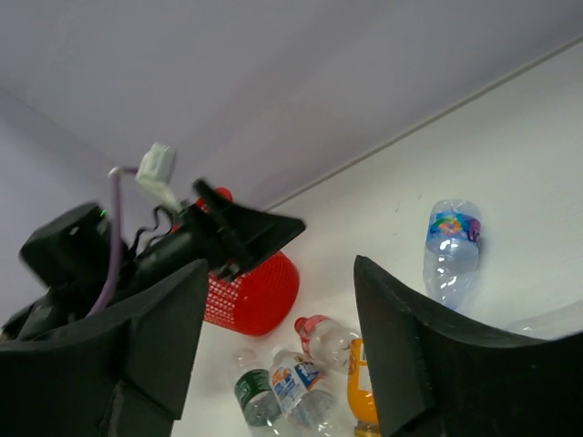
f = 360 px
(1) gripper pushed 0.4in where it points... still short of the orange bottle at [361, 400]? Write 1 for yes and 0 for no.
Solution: 1
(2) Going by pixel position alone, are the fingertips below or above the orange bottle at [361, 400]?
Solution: above
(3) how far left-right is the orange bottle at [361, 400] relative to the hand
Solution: right 82mm
